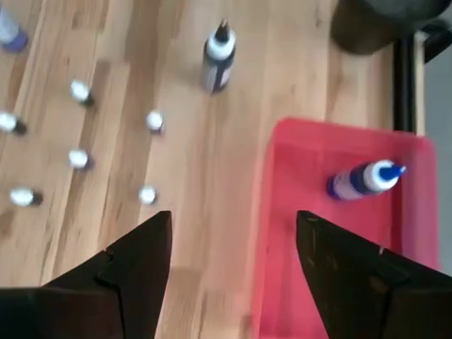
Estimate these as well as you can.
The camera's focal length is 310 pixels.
The small bottle located at column 371, row 178: how wide? Give it in cm. Format: JSON
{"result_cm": 3.2}
Is the small bottle located at column 371, row 178 nearer to the camera than the pink tray located at column 314, row 149, or the other way round? Format: JSON
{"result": "small bottle"}
